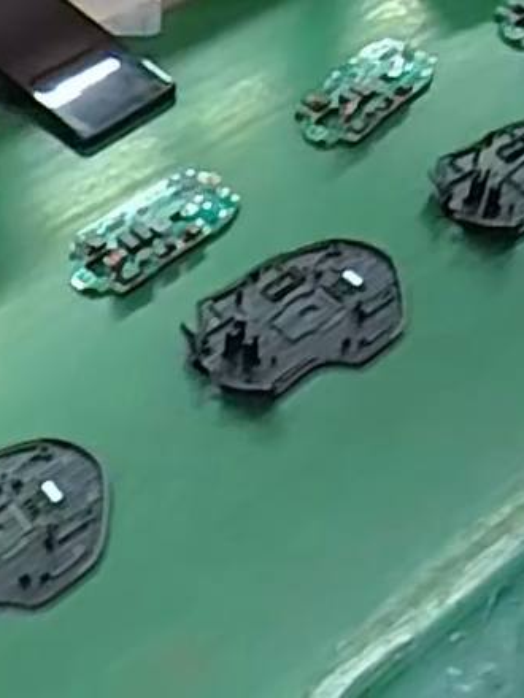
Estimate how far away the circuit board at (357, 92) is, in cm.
62.0
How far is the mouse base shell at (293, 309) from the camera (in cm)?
52.0
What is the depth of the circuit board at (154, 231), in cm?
56.0
